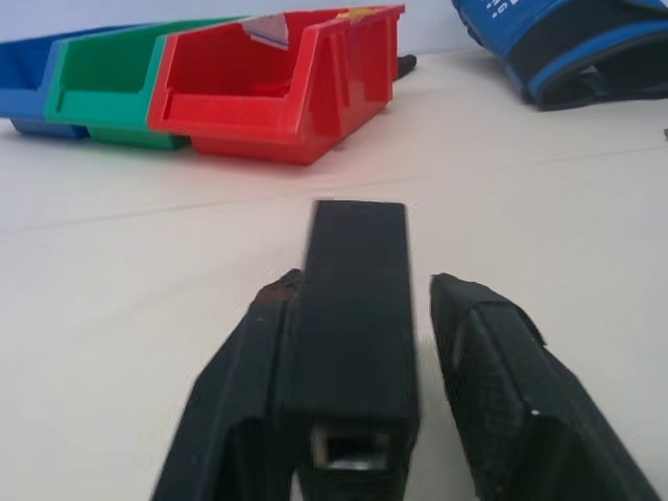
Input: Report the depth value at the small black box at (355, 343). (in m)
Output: Along the camera's viewing axis, the small black box at (355, 343) is 0.063 meters out.
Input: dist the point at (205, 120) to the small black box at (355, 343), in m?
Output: From the point at (205, 120) to the small black box at (355, 343) it is 0.241 meters.
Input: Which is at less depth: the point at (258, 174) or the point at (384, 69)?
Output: For the point at (258, 174) versus the point at (384, 69), closer to the camera is the point at (258, 174).
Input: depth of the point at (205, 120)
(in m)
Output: From the lens, the point at (205, 120) is about 0.265 meters away.
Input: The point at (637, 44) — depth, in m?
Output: The point at (637, 44) has a depth from the camera of 0.256 meters.
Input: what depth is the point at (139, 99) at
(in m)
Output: From the viewpoint of this photo, the point at (139, 99) is 0.295 meters away.
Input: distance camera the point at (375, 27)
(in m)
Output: In camera coordinates, the point at (375, 27) has a depth of 0.291 meters.
